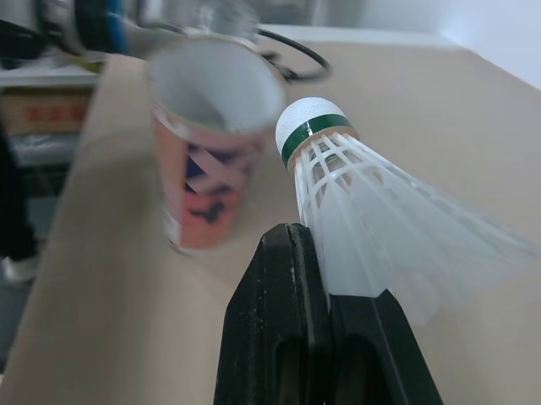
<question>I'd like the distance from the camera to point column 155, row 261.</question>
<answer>10.1 in</answer>
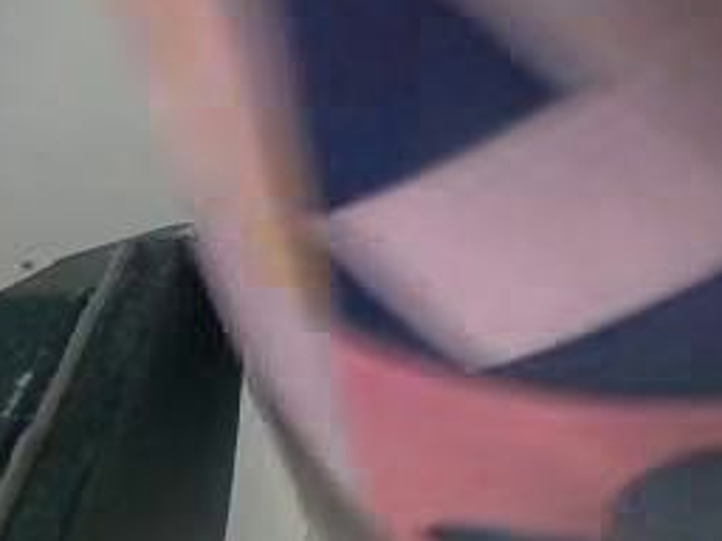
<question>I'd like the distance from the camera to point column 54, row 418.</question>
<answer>2.6 in</answer>
